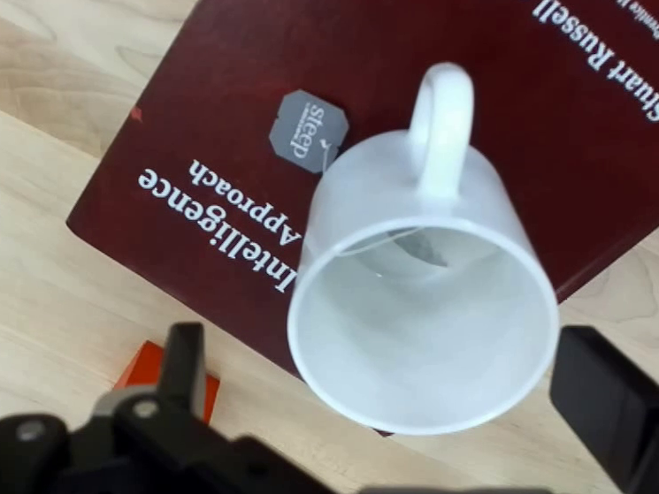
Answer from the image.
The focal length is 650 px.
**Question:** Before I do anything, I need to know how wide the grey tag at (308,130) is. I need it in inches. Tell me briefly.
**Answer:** The grey tag at (308,130): about 1.1 inches.

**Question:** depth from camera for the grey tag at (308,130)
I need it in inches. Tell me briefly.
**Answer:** Maybe 10.0 inches.

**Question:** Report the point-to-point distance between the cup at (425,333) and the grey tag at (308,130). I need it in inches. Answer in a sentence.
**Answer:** It comes to 3.6 inches.

